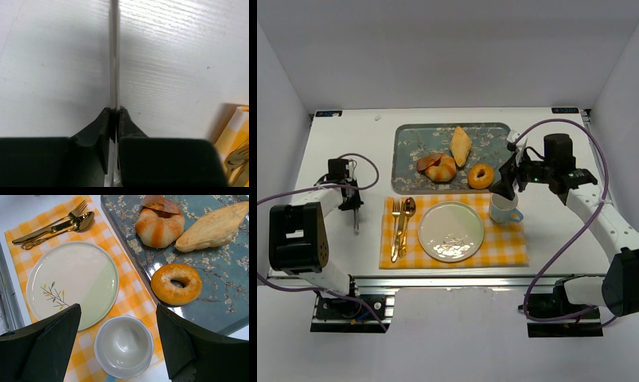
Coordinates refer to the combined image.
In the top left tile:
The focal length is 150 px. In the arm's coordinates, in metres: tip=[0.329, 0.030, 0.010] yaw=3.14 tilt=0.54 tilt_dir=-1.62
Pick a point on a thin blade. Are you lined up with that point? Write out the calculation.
Thin blade: at (113, 58)
Where the gripper would land: (116, 112)
Offset right in the image ≈ -0.001 m
Offset up in the image ≈ 0.051 m
Image right, in the arm's axes = (cos(yaw), sin(yaw)) = (cos(3.14), sin(3.14)) = (-1.000, 0.002)
Image up, in the arm's axes = (-sin(yaw), cos(yaw)) = (-0.002, -1.000)
Move = offset right × image right + offset up × image up = -0.001 × (-1.000, 0.002) + 0.051 × (-0.002, -1.000) = (0.001, -0.051) m
New position = tip + move = (0.329, 0.030) + (0.001, -0.051) = (0.330, -0.021) m
Length of the move = √(0.001² + (-0.051)²) = 0.051 m
Lined up (within 0.02 m)? 0.051 ≥ 0.02, so no
